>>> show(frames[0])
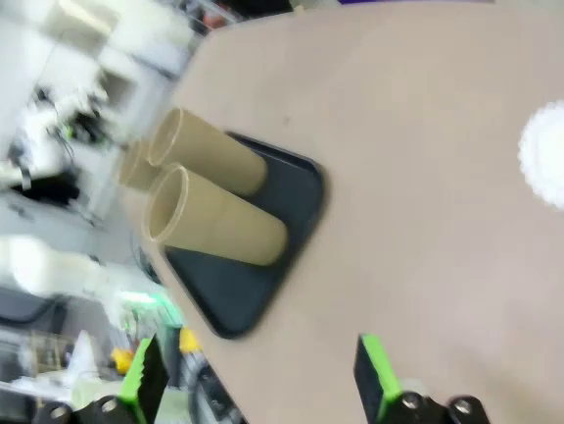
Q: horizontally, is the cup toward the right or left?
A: left
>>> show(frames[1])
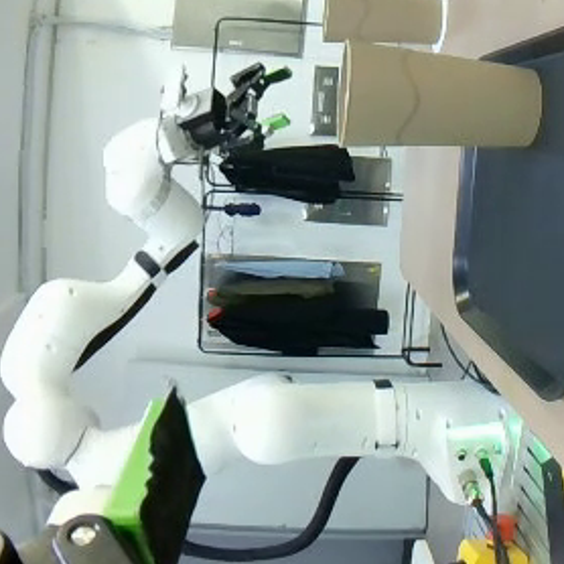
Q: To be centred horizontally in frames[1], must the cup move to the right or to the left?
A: left
